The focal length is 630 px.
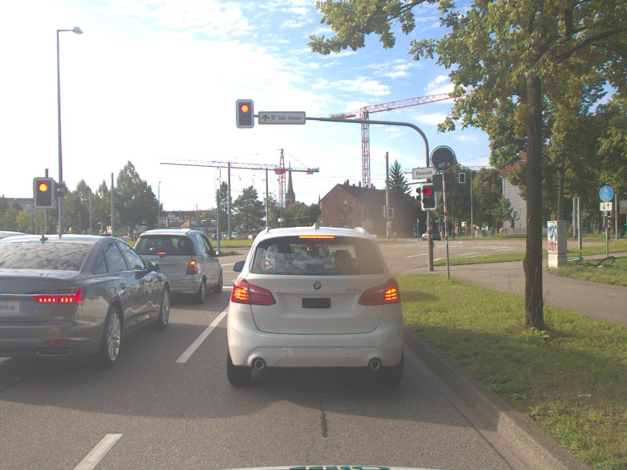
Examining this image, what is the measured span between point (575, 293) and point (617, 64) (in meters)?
5.47

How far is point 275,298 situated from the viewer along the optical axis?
19.2 ft

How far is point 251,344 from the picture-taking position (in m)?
5.81

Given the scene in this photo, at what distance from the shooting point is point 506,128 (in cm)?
3209

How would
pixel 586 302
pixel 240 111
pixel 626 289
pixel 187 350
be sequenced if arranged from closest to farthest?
pixel 187 350 → pixel 586 302 → pixel 626 289 → pixel 240 111

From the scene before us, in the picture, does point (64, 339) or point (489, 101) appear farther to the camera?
point (489, 101)

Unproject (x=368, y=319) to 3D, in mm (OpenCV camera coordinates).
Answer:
(503, 744, 5855)

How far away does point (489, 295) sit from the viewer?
12904 millimetres

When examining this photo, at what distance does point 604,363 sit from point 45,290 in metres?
5.66

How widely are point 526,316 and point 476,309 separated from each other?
222 cm

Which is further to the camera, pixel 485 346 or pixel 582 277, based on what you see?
pixel 582 277

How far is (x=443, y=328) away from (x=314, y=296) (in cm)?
338

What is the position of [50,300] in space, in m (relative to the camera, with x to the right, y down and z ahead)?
(-2.62, 0.63, 6.27)

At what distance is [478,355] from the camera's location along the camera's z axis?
700 centimetres

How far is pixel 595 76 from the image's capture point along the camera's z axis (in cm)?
1011

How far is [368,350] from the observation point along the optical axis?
5.77m

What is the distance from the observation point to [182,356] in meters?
7.80

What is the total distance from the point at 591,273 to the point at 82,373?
14.5m

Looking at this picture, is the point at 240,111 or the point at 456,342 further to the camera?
the point at 240,111

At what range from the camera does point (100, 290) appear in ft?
22.3

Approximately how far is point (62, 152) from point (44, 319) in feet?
72.6

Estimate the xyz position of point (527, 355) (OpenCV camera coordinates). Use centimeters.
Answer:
(231, 124, 688)

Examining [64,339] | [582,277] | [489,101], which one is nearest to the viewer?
[64,339]
